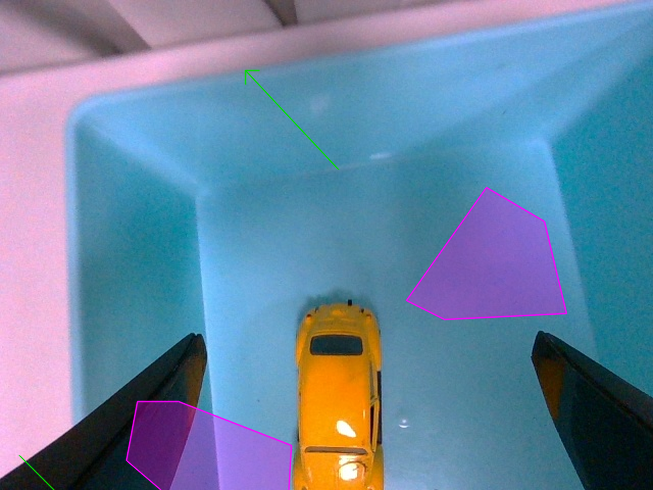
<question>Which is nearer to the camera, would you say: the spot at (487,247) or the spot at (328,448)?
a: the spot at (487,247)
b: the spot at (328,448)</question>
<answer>b</answer>
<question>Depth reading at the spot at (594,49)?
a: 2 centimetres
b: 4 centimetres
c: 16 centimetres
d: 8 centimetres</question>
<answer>c</answer>
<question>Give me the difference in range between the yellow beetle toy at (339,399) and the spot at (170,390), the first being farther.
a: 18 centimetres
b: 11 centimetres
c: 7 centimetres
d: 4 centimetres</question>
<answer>b</answer>
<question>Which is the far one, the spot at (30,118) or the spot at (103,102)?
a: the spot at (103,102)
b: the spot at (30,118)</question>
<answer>b</answer>
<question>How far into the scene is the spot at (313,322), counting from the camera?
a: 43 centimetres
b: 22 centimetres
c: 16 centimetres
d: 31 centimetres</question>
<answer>b</answer>
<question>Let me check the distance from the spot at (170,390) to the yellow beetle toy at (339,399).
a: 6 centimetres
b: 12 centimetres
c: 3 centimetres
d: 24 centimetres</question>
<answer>b</answer>
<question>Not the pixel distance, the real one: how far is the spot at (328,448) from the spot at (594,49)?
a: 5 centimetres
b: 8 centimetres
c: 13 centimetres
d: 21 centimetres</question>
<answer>d</answer>
